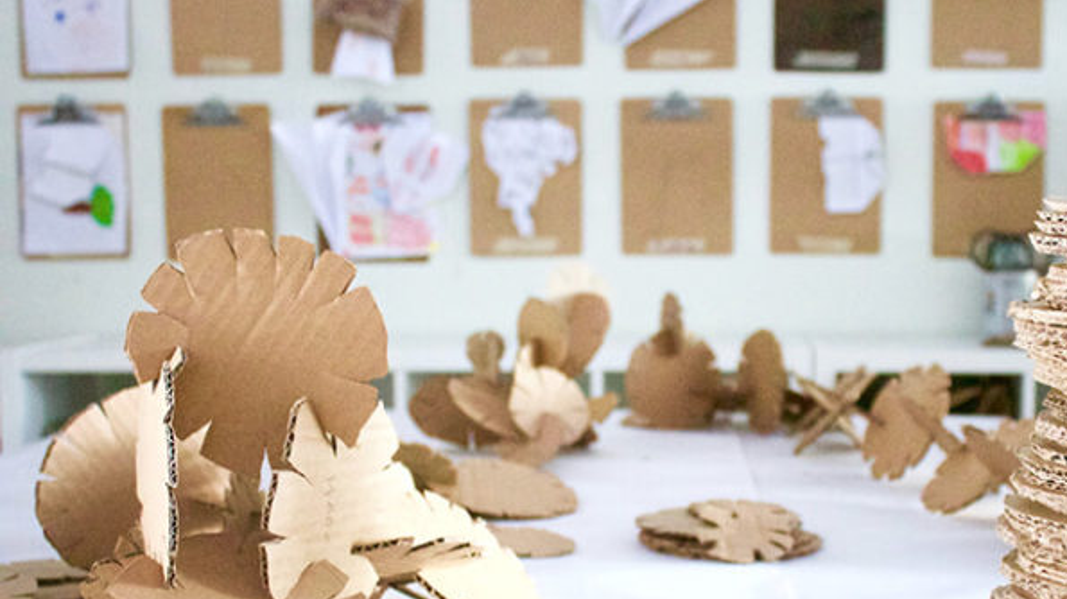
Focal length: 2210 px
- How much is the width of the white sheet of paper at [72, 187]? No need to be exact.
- Approximately 0.2m
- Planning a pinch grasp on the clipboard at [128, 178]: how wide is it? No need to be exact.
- Approximately 0.2m
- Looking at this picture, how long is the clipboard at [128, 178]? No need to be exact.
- Approximately 0.3m
